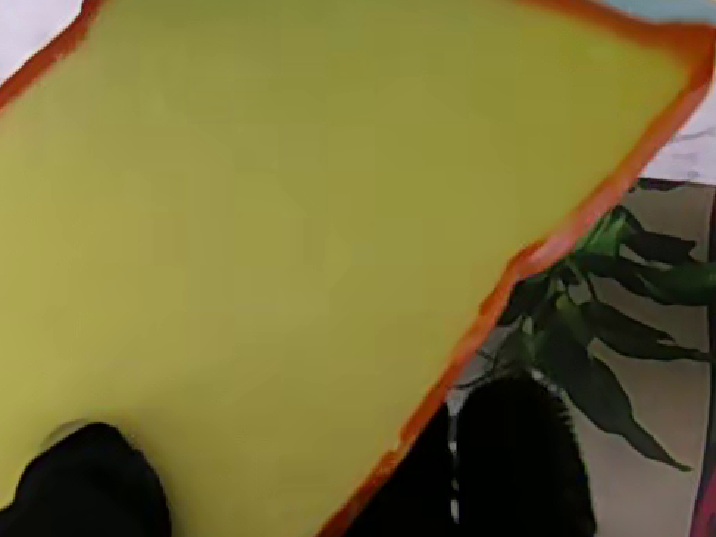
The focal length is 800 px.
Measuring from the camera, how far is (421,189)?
110mm

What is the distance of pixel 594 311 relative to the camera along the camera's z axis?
2.421ft

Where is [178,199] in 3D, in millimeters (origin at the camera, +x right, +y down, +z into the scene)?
(-26, -10, 114)

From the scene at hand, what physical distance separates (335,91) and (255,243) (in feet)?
0.076

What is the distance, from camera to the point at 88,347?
0.112 m

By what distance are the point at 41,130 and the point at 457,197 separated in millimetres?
63

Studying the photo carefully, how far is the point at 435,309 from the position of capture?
4.21 inches

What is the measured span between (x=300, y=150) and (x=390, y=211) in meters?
0.015

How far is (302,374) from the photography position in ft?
0.353

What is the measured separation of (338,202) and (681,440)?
683mm

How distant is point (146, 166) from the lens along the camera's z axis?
4.55 inches

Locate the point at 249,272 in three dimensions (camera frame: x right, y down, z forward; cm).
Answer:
(-1.5, 0.1, 11.1)

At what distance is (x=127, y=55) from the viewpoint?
0.119 m

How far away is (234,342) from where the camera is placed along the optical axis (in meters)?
0.109

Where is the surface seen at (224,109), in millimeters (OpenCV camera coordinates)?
(-19, -22, 115)

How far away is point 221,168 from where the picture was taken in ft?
0.373

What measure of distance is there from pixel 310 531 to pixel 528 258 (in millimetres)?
45

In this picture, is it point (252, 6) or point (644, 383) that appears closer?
point (252, 6)
